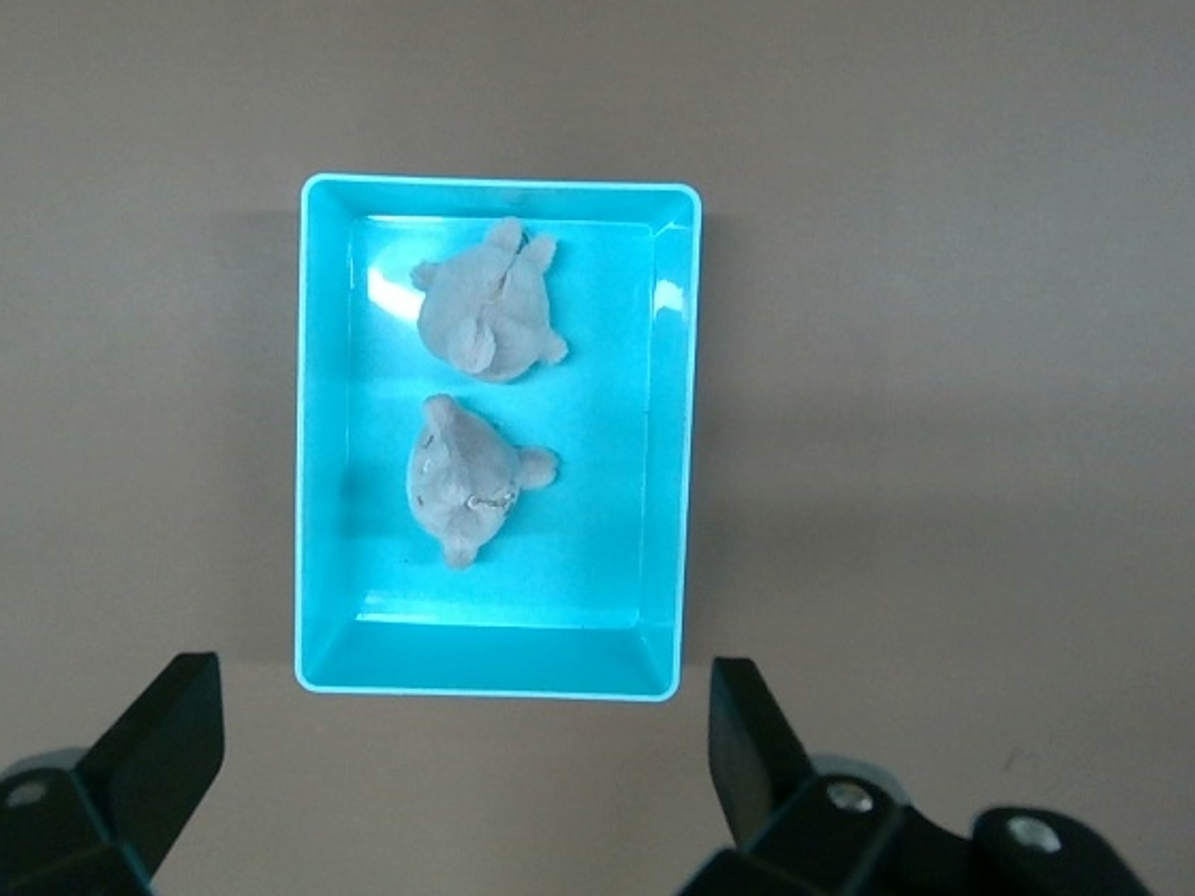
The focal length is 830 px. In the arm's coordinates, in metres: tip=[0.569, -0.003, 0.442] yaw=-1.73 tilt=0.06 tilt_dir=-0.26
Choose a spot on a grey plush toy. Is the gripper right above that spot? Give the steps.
Grey plush toy: pixel (464, 477)
Spot straight below the gripper: (499, 470)
Error right in the picture ≈ -0.022 m
Error up in the picture ≈ -0.002 m
Picture right, in the arm's axes = (cos(yaw), sin(yaw)) = (cos(-1.73), sin(-1.73)) = (-0.159, -0.987)
Picture up, in the arm's axes = (-sin(yaw), cos(yaw)) = (0.987, -0.159)
Move = error right · picture right + error up · picture up = -0.022 · (-0.159, -0.987) + (-0.002) · (0.987, -0.159) = (0.002, 0.022) m
Goal = tip + move = (0.569, -0.003) + (0.002, 0.022) = (0.571, 0.019) m
Distance to move = √(0.002² + 0.022²) = 0.022 m
Lined up (within 0.02 m)? 0.022 ≥ 0.02, so no
